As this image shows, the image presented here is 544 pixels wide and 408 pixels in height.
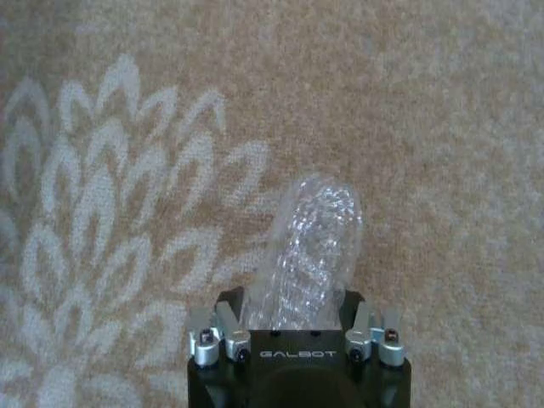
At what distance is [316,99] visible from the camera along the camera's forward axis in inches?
9.27

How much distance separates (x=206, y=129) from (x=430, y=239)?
0.19 m

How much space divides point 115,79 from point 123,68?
0.01m

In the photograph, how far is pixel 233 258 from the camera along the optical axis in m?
0.21

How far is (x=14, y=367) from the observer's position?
19.9 cm

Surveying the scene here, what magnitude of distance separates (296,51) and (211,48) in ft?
0.25

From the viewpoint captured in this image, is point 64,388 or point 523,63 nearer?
point 64,388

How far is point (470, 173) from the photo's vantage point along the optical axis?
0.22 meters

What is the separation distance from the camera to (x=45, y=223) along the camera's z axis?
22.1cm

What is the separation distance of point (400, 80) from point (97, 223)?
267 millimetres

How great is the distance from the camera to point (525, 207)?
21.2 cm

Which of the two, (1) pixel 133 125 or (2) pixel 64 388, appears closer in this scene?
(2) pixel 64 388

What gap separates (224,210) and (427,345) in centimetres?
16.6

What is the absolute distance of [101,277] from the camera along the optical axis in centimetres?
21.0

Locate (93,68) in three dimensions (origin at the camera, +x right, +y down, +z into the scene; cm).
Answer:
(-16.4, -9.4, 24.7)

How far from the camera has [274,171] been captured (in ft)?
0.74

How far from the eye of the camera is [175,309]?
205 millimetres

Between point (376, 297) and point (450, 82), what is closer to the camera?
point (376, 297)

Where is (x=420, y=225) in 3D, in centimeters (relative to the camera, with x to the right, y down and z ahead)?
(11.2, 1.0, 21.2)

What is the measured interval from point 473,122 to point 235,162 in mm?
199

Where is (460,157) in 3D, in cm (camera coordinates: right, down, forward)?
(14.9, -3.0, 22.1)
